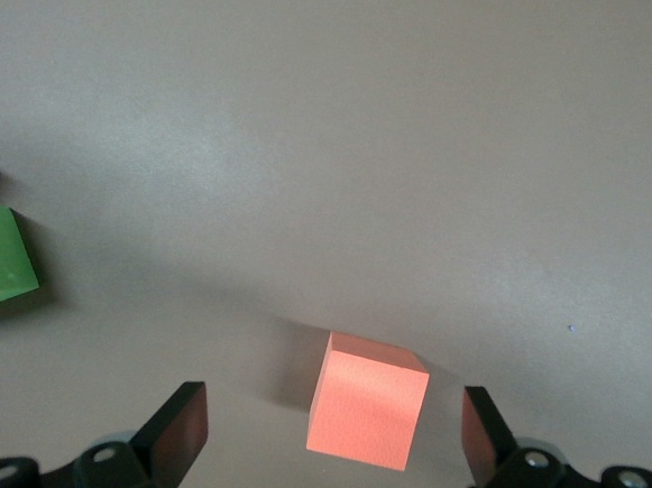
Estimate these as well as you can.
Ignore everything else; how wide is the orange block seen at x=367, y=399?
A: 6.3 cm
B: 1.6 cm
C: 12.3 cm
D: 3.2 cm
A

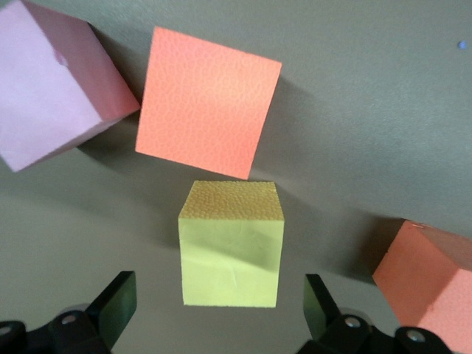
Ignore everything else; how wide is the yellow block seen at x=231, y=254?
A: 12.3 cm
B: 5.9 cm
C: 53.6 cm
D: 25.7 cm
B

